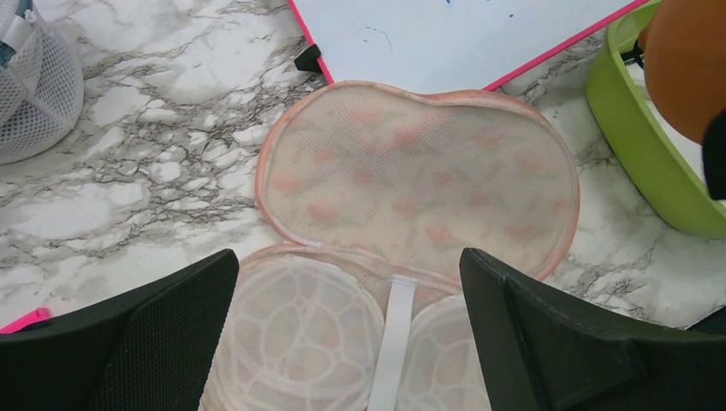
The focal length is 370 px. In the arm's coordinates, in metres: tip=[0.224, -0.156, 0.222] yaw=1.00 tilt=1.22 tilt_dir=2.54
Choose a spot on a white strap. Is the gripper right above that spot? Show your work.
White strap: pixel (394, 344)
Going straight down, the gripper lands at: (338, 303)
Gap right in the image ≈ 0.049 m
Gap up in the image ≈ -0.034 m
Image right, in the arm's axes = (cos(yaw), sin(yaw)) = (cos(1.00), sin(1.00)) = (0.540, 0.841)
Image up, in the arm's axes = (-sin(yaw), cos(yaw)) = (-0.841, 0.540)
Move = gap right × image right + gap up × image up = 0.049 × (0.540, 0.841) + (-0.034) × (-0.841, 0.540) = (0.055, 0.023) m
New position = tip + move = (0.224, -0.156) + (0.055, 0.023) = (0.279, -0.133) m
Length of the move = √(0.055² + 0.023²) = 0.060 m
Lined up (within 0.02 m)? 0.060 ≥ 0.02, so no
